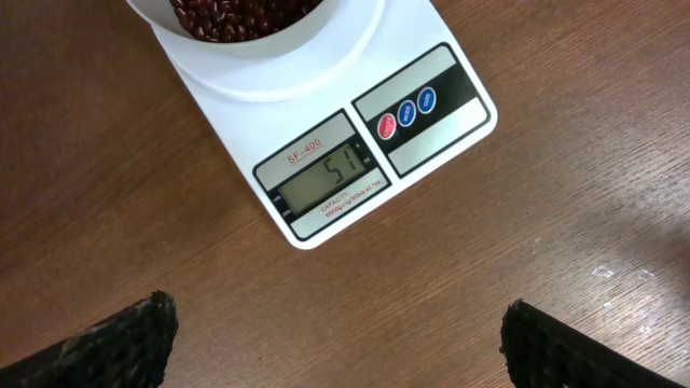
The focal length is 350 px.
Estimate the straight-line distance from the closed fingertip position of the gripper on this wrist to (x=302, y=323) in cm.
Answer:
14.9

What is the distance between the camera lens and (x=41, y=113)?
243mm

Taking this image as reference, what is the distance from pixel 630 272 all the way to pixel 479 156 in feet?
0.397

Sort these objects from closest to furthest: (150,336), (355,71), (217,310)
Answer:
(150,336) < (355,71) < (217,310)

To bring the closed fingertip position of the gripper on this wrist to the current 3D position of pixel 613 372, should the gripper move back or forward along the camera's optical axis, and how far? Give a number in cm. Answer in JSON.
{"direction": "back", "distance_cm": 3.6}

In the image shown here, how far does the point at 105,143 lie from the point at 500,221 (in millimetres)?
273

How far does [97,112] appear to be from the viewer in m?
0.241

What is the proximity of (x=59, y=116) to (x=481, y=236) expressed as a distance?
0.300 m

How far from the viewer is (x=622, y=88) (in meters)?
0.224

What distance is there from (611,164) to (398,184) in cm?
14.0

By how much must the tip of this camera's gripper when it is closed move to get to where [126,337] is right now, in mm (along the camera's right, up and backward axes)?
(-46, 3, 20)

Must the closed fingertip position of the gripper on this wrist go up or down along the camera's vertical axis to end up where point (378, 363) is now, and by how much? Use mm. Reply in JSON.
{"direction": "down", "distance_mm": 77}

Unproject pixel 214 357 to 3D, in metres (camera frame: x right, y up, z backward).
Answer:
(-0.089, -0.109, -0.234)

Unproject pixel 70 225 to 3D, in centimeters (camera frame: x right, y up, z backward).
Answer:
(-19.2, -2.1, -24.1)

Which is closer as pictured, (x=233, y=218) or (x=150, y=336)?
(x=150, y=336)

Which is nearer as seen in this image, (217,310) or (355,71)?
(355,71)

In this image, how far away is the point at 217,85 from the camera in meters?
0.203

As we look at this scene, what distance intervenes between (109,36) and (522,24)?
0.923 ft

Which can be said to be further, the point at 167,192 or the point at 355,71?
the point at 167,192

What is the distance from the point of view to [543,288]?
0.224m

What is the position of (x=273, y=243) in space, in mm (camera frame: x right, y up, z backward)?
(-49, -32, -234)

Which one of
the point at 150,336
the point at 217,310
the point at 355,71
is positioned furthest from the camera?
the point at 217,310

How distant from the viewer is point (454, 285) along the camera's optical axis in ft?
0.746

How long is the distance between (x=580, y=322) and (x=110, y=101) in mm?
348

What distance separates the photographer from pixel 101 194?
24.0 centimetres

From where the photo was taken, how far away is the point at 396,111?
211mm

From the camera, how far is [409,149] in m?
0.213
